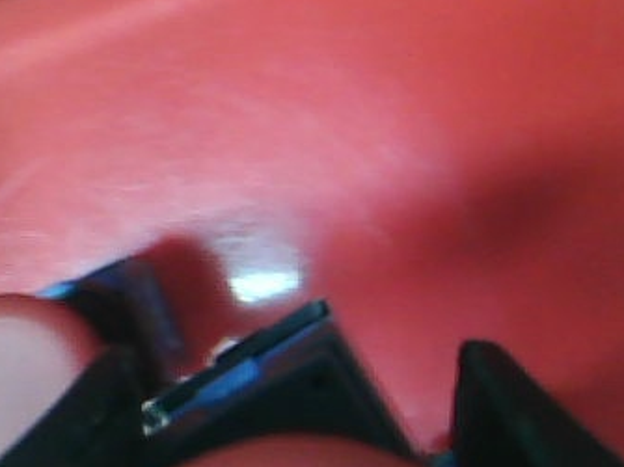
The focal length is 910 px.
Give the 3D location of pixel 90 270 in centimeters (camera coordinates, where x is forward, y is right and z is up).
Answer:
(25.3, -6.1, -1.0)

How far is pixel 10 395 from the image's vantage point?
17.7 centimetres

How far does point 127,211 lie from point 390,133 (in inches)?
2.96

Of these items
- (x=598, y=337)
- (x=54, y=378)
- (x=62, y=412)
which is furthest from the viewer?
(x=598, y=337)

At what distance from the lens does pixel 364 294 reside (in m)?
0.247

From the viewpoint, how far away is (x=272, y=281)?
24.9 centimetres

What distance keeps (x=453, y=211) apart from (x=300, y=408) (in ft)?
0.507

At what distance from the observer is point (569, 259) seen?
242mm

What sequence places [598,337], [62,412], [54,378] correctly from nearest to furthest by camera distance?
[62,412]
[54,378]
[598,337]

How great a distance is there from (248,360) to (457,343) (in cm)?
13.9

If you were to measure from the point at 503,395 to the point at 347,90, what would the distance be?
0.521 feet

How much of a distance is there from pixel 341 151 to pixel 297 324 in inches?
3.16

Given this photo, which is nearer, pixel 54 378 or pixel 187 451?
pixel 187 451

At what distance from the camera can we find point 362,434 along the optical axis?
0.092m

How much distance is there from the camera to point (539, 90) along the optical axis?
0.243m

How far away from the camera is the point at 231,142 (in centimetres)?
25.0

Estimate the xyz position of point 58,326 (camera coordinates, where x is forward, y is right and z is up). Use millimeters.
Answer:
(177, -49, -18)

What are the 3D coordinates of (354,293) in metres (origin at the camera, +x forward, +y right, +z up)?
(0.247, 0.011, -0.016)

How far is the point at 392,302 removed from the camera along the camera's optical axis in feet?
0.809

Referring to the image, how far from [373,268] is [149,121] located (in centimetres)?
7.4

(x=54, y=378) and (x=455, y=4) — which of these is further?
(x=455, y=4)

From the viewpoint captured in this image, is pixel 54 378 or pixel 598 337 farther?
pixel 598 337

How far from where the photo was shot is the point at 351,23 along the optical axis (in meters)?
0.247
